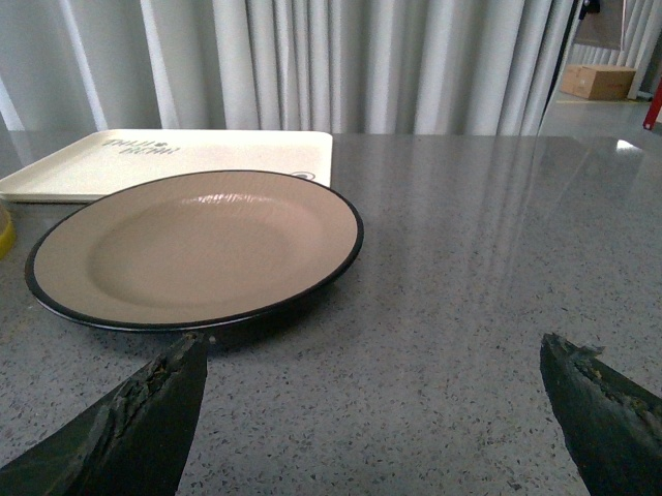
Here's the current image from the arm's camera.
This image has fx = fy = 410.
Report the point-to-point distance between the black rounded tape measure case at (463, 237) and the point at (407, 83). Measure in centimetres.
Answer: I can't spot any black rounded tape measure case.
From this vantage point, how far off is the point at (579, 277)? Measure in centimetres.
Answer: I'd say 33.4 centimeters.
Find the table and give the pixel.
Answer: (465, 258)
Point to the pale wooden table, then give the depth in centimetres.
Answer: I can't find the pale wooden table in this picture.
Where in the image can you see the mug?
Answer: The camera can't see the mug from here.
